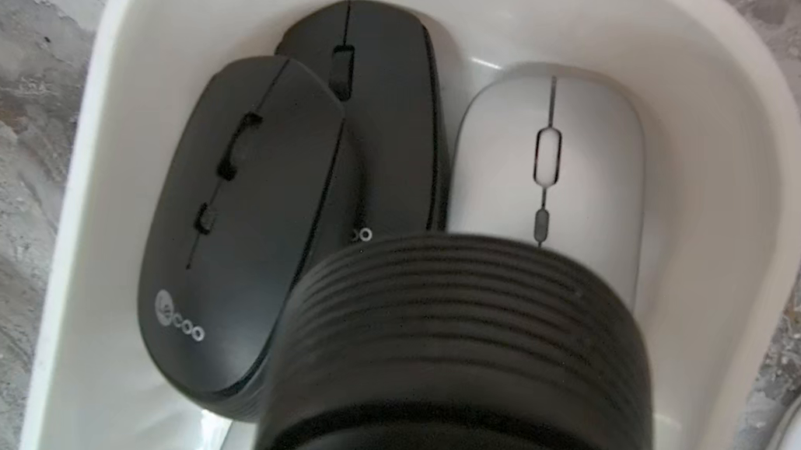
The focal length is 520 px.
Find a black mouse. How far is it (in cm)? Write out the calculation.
Pixel: (258, 207)
Opposite edges: (180, 389), (313, 73)
Span in pixels = √((313 - 180)² + (389 - 73)²) = 343 px
Real span ≈ 8.4 cm
Depth = focal length × real span / span in pixels = 520 × 8.4 / 343 = 12.7 cm
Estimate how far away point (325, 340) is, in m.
0.069
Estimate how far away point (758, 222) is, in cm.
10.7
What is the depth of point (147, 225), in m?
0.146
